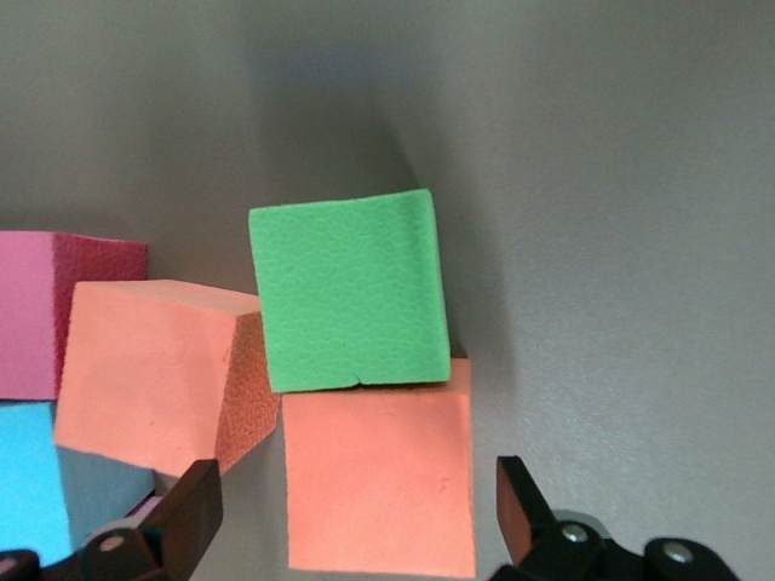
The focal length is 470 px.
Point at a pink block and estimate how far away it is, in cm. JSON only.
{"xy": [378, 459], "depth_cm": 14.6}
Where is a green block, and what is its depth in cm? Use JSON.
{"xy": [348, 271], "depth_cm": 14.1}
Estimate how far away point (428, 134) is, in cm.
19.8
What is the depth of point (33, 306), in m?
0.158
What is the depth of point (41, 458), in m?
0.165
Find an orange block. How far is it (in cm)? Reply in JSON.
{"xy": [165, 381], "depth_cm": 15.1}
